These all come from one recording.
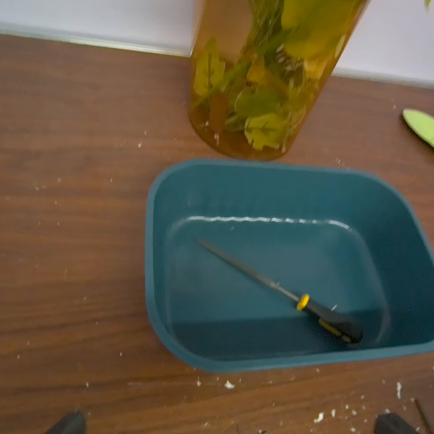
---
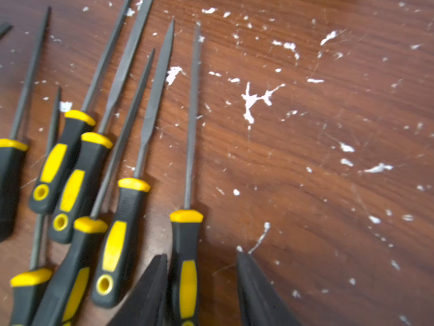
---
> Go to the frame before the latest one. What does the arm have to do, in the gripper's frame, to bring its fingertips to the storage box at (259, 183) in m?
0.032 right, 0.014 up, 0.218 forward
